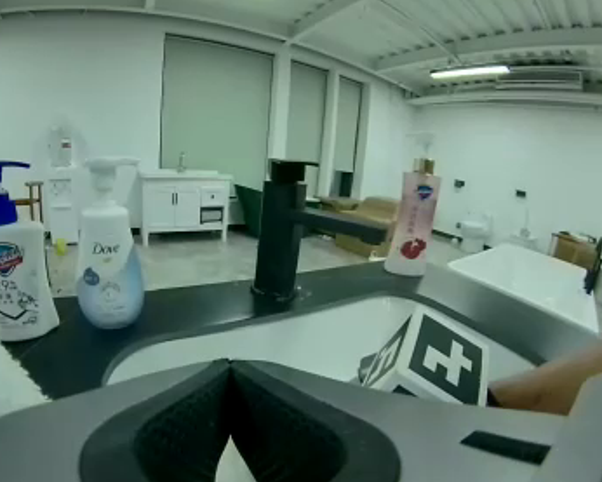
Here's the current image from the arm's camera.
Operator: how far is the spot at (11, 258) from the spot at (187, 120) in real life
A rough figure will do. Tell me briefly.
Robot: Approximately 11 feet.
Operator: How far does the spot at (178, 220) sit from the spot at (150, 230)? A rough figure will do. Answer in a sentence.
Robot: They're about 1 foot apart.
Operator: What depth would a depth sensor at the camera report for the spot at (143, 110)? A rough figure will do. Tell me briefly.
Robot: Estimated at 8 feet.
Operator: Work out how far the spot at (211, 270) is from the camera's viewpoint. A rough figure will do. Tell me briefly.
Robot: 7 feet from the camera.
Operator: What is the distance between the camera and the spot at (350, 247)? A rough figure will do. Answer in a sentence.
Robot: I'd say 11 feet.
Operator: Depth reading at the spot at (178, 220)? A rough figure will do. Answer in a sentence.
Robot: The camera is 9 feet from the spot at (178, 220).
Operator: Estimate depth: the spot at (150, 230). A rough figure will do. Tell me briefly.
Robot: Around 8 feet.
